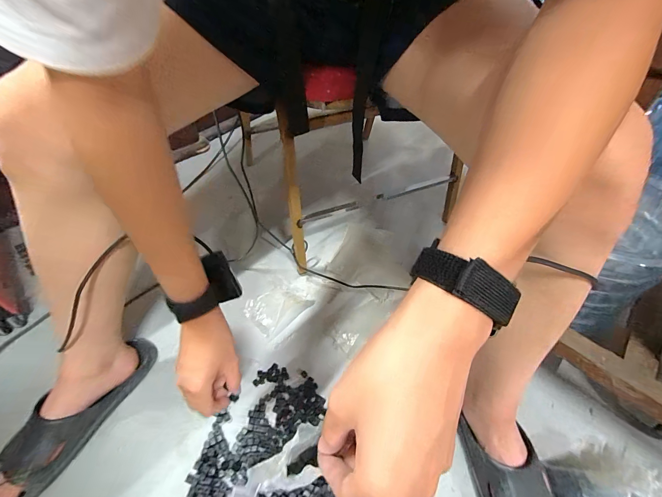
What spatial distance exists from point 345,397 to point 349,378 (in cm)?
1.1

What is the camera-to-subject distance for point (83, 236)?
37.9 centimetres

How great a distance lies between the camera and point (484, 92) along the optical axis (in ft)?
0.867

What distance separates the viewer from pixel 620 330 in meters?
0.482

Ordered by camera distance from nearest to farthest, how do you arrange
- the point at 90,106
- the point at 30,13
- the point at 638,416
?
the point at 30,13, the point at 90,106, the point at 638,416

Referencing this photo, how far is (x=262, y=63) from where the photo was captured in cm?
41.0

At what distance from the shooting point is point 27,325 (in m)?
0.634

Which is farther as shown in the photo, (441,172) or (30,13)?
(441,172)

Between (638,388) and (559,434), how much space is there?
17.6 cm

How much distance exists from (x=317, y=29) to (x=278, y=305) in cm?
48.2

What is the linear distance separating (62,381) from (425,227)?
0.812 metres

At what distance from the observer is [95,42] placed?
0.672 ft

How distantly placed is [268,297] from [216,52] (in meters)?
0.443

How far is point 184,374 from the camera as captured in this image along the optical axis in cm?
36.4

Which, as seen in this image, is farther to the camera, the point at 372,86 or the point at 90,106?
the point at 372,86

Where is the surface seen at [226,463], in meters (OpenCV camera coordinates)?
(-0.166, 0.341, 0.485)

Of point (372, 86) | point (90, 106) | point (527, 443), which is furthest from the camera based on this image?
point (527, 443)

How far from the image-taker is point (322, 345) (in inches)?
24.24

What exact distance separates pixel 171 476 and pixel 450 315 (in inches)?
21.64

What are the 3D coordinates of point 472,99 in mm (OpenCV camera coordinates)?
(129, -135, 278)

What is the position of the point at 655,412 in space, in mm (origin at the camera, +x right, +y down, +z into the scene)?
(464, 235, 437)

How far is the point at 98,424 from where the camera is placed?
1.682ft

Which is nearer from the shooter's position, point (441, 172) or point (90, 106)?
point (90, 106)
